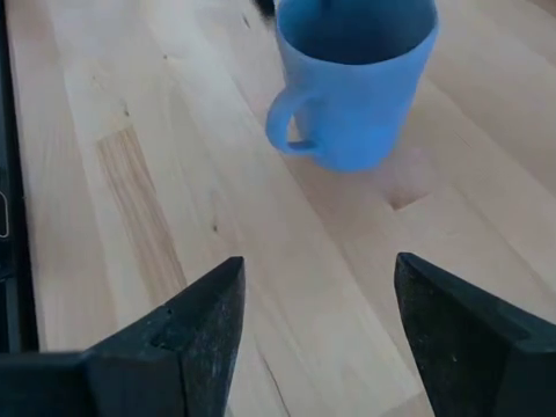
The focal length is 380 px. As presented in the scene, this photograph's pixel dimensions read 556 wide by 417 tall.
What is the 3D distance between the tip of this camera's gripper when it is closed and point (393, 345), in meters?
0.121

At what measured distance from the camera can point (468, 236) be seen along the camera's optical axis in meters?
0.230

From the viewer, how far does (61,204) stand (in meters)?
0.287

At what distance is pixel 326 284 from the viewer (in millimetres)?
227

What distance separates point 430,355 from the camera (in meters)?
0.085

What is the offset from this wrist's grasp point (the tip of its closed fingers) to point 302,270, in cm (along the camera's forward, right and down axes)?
(12.4, 0.2, 2.0)

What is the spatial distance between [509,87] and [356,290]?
208 mm

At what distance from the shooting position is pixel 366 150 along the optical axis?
243mm

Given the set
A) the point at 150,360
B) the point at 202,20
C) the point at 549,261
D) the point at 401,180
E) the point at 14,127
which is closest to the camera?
the point at 150,360

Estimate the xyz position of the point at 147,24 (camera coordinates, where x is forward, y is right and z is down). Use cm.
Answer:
(39.8, -13.7, -19.3)

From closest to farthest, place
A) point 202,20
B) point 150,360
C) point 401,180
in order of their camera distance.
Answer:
point 150,360 < point 401,180 < point 202,20

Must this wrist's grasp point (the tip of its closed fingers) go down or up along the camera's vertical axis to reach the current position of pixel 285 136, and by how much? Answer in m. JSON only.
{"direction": "up", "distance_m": 0.059}

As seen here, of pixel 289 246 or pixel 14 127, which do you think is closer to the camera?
pixel 289 246

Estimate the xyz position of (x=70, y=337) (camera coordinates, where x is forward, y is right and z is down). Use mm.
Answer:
(231, -126, 79)

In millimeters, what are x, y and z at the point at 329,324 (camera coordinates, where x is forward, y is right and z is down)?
(214, 29, 66)

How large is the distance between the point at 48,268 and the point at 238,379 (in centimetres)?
15.5

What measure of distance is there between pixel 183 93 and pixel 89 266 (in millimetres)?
167

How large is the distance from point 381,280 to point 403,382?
5.6 centimetres

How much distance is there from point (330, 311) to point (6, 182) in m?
0.265

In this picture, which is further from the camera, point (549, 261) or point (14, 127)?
point (14, 127)

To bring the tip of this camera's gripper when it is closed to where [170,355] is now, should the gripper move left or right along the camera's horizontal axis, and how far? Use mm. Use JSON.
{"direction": "left", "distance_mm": 29}

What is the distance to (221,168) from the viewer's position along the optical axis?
28.4 cm

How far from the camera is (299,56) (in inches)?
7.50

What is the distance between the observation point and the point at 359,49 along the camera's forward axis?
24.2cm

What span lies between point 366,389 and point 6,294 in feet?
0.758

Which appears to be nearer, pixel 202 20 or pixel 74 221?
pixel 74 221

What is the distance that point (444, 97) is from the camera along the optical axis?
292mm
